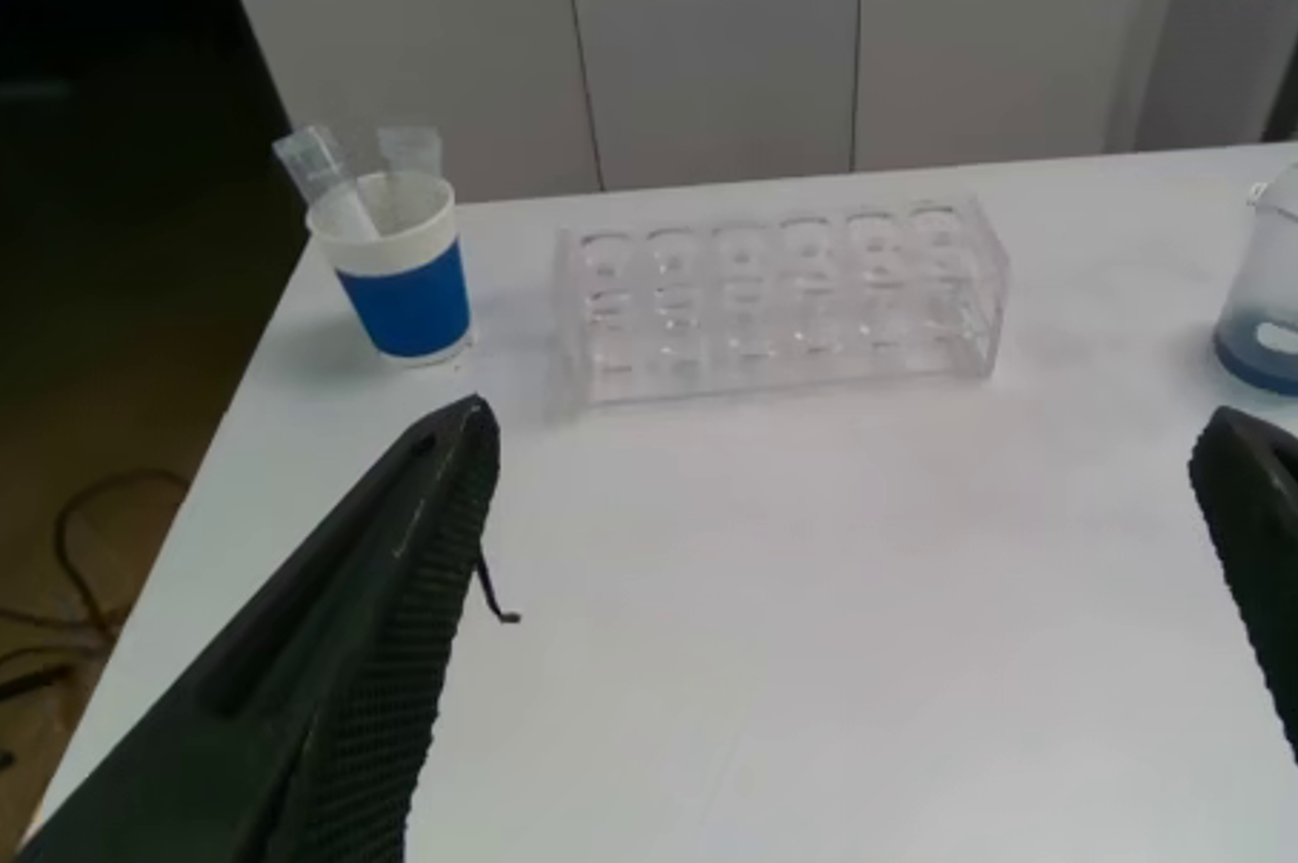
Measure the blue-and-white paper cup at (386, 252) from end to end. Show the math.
Actual span ~ 10.4 cm
Opposite edges: (375, 177), (402, 360)
Span in the image = sqrt((402 - 375)**2 + (360 - 177)**2) = 185 px
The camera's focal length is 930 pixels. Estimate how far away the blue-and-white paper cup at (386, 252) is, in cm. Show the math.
Distance from the camera = focal length * actual span / span in the image = 930 * 10.4 / 185 = 52.3 cm
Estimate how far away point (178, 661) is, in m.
0.409
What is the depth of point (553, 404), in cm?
52.1
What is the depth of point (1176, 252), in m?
0.607
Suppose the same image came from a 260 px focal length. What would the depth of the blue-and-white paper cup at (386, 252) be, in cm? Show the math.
Distance from the camera = focal length * actual span / span in the image = 260 * 10.4 / 185 = 14.6 cm
